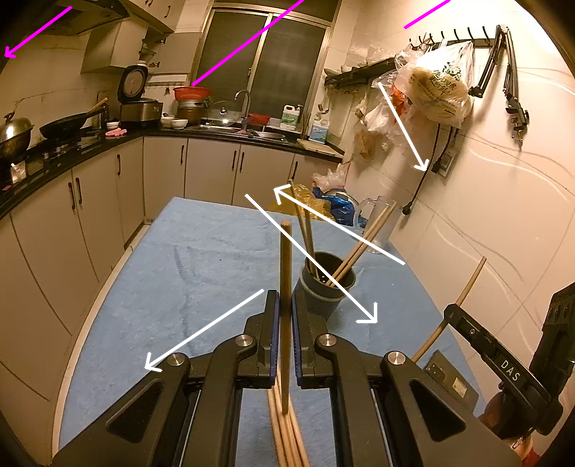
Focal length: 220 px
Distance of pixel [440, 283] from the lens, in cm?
About 58.0 cm from the camera.
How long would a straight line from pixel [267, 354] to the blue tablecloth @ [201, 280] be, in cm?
My estimate is 32.8 cm.
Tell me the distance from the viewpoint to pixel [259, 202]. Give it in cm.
Around 159.6 cm.
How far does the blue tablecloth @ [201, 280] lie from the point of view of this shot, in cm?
Close to 36.6 cm.
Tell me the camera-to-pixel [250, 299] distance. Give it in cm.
Maybe 36.1 cm.
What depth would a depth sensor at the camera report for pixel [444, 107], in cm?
That's 44.5 cm.
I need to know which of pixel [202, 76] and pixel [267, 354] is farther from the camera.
That would be pixel [202, 76].
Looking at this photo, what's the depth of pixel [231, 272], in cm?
Around 40.3 cm.
